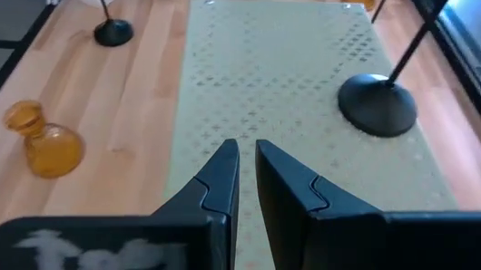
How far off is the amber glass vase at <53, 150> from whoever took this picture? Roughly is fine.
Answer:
Approximately 35cm
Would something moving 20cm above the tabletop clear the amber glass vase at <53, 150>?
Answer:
Yep
